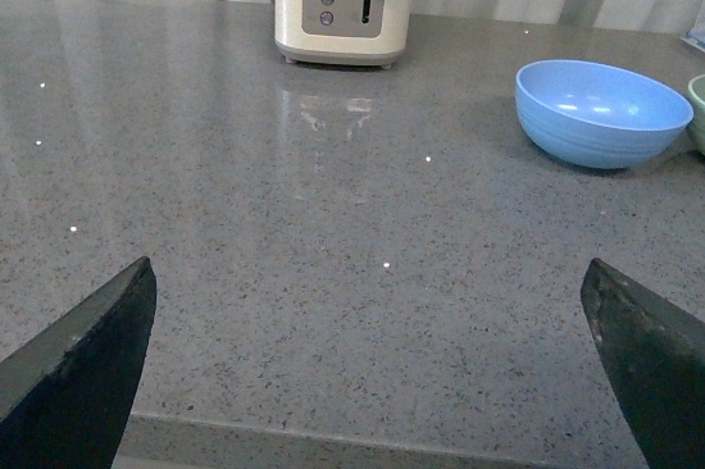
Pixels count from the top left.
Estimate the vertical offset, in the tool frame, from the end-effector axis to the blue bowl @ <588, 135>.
10.0 centimetres down
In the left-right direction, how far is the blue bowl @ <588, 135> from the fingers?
19.7 centimetres right
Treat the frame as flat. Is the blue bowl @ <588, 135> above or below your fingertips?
above
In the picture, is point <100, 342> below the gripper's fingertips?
yes
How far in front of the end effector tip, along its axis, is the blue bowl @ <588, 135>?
26.6 centimetres
